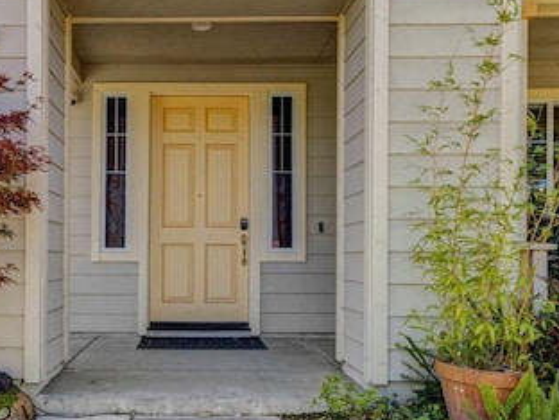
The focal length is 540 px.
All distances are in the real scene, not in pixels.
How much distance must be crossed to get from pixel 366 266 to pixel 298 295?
5.79 feet

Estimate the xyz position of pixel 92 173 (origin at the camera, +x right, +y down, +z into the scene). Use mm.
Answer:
(-1751, -342, 4830)

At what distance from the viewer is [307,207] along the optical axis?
5.12m

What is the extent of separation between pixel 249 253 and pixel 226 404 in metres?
2.09

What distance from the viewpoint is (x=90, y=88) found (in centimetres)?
490

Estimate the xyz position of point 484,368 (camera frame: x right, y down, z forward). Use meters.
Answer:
(1.03, 0.83, 2.92)

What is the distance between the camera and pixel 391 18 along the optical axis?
3436 mm

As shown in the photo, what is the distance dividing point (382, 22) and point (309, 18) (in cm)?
83

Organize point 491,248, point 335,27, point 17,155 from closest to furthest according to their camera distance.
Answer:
point 17,155 → point 491,248 → point 335,27

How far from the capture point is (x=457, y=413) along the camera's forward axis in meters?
2.87

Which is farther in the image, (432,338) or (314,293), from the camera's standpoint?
(314,293)

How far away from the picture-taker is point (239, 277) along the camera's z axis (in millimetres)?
5033

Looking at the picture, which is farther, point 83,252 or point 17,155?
point 83,252

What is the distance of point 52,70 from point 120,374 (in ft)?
6.66

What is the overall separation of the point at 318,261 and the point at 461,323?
2214 millimetres

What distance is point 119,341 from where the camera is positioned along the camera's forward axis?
4.49m

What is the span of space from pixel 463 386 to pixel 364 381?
615mm

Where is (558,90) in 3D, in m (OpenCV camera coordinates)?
(2.51, -1.07, 5.59)

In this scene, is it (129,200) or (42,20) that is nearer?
(42,20)

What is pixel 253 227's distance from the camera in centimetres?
503

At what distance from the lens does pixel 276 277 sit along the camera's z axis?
197 inches

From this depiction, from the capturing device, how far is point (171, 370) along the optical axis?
3.56 metres

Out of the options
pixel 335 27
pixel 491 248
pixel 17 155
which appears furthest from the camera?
pixel 335 27
